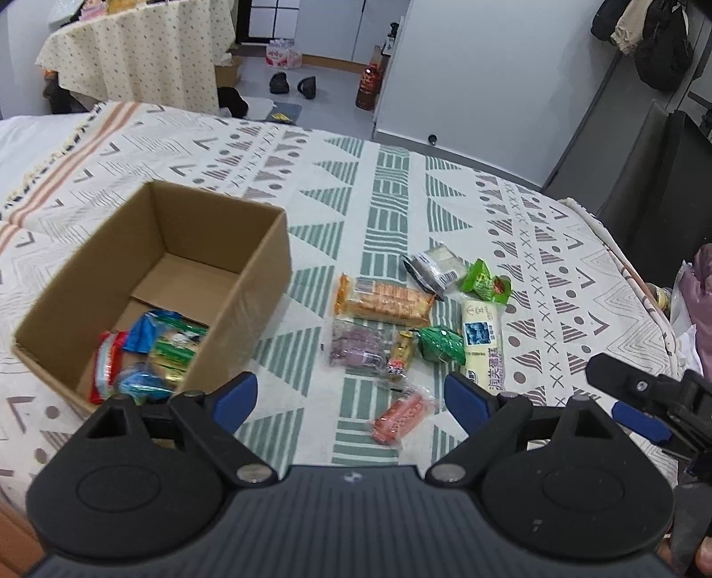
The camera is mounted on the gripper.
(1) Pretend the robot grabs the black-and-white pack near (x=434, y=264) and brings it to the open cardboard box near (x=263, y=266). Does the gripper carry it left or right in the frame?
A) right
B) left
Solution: B
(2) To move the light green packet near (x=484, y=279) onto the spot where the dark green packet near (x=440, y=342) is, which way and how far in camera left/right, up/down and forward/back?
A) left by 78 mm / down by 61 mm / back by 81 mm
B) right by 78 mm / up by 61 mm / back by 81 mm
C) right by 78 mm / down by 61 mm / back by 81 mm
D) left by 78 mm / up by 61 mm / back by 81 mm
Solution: A
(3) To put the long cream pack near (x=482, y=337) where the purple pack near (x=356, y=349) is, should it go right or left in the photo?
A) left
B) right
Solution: A
